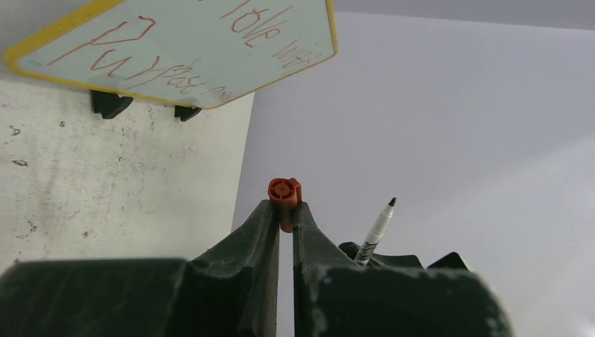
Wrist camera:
the orange cap located at column 284, row 193–the surface at column 99, row 135 distance (metres) = 0.249
range to the orange cap located at column 284, row 193 (metres) = 0.130
the wall located at column 455, row 105 depth (metres) = 0.754
direct distance the surface at column 148, row 295–the wall located at column 455, row 105 (metres) = 0.852
